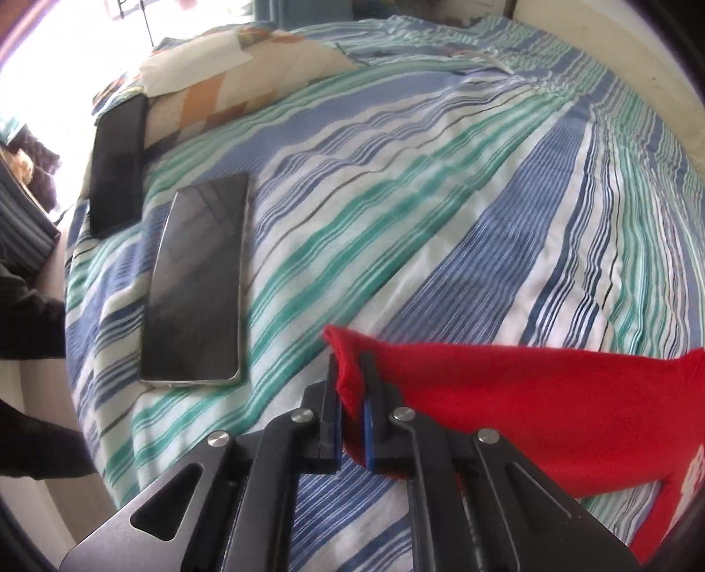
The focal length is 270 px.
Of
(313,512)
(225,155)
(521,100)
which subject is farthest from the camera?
(521,100)

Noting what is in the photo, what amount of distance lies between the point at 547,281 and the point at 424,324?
9.5cm

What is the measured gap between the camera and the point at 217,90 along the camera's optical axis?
0.207 meters

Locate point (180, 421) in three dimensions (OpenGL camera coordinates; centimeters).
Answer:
(-8.8, -6.7, -11.0)

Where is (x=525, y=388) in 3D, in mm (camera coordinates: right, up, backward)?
(79, -43, -97)

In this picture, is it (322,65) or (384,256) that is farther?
(322,65)

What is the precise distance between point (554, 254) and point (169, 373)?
254 mm

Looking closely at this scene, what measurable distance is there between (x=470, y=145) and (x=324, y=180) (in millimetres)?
141

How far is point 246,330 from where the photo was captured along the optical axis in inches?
5.21

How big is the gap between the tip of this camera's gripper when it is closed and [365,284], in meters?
0.041

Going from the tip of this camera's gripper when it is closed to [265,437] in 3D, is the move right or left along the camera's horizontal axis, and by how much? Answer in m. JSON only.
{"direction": "left", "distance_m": 0.022}

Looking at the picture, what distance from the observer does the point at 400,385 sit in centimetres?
10.5

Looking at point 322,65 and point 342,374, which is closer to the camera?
point 342,374

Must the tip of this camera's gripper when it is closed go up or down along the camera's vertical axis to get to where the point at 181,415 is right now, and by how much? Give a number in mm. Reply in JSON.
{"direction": "down", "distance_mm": 30}

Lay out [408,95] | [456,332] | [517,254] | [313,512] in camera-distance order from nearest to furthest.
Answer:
[313,512], [456,332], [517,254], [408,95]

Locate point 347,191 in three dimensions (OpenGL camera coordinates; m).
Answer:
(-0.001, 0.065, -0.167)

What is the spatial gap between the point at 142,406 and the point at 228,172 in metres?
0.181

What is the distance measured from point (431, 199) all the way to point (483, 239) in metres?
0.042

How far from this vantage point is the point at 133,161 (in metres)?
0.186

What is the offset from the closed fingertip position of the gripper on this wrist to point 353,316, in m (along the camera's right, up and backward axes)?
(0.002, 0.023, -0.001)

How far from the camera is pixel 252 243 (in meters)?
0.155

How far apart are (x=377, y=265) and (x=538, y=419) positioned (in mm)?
112

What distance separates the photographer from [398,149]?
0.189 metres

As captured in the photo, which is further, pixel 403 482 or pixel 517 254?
pixel 517 254

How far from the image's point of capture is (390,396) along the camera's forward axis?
0.084 m

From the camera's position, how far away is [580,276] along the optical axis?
14.3 cm

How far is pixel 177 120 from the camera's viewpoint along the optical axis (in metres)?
0.201
